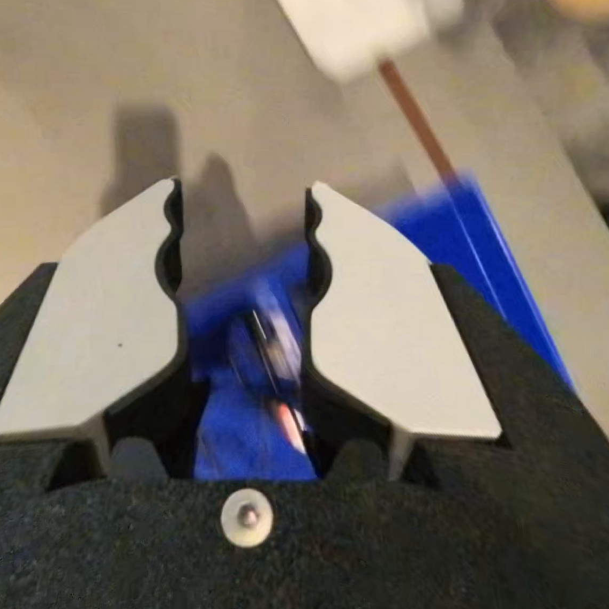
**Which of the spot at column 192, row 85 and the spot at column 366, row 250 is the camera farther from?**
The spot at column 192, row 85.

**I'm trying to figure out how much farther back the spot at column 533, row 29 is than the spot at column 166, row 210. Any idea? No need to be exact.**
141 cm.

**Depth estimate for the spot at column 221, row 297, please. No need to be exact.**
27 cm.

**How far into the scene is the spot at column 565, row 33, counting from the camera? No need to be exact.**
158 cm.

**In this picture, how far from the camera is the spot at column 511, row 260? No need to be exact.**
35 cm.

